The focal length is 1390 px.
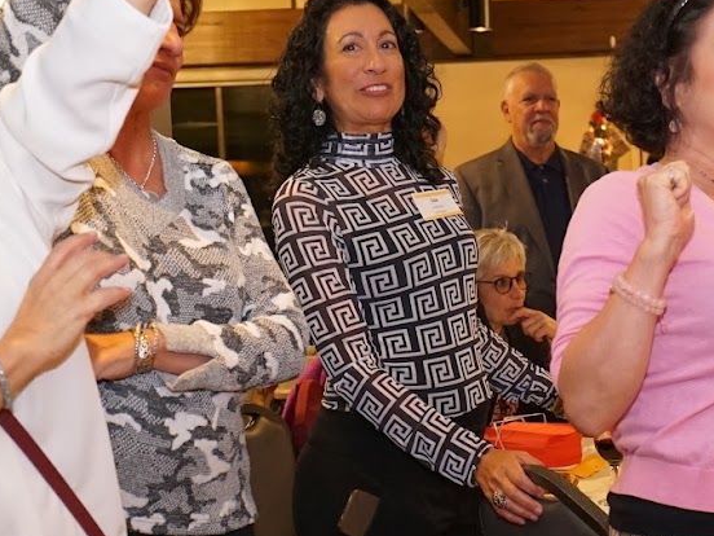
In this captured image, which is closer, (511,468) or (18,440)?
(18,440)

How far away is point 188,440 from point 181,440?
0.03ft

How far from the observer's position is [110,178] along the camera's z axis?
2240 millimetres

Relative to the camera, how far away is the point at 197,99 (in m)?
13.1

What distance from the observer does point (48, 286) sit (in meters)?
1.48

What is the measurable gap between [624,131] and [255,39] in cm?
1072

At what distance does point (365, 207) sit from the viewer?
8.30ft

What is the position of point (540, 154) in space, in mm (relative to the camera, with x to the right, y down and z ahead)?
(712, -440, 5403)

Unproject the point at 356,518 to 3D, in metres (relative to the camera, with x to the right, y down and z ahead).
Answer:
(0.00, 0.44, 2.42)

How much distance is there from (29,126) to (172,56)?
32.5 inches

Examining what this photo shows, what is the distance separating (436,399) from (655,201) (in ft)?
2.83

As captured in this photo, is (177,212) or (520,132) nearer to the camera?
(177,212)

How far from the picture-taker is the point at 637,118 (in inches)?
82.6

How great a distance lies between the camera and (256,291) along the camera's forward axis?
2.31 metres

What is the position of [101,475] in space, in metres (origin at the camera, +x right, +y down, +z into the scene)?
(-0.28, 0.23, 1.57)

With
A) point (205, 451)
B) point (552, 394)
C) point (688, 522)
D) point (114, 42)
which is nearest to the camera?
point (114, 42)

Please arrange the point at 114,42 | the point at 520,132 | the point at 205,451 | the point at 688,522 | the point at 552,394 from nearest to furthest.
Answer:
the point at 114,42 → the point at 688,522 → the point at 205,451 → the point at 552,394 → the point at 520,132

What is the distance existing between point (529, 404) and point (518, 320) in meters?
0.70

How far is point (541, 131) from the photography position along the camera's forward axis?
5310 mm

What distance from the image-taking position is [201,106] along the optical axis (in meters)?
13.1

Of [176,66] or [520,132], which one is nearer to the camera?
[176,66]

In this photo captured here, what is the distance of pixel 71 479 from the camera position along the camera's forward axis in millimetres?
1534

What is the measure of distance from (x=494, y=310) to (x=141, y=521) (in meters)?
1.54
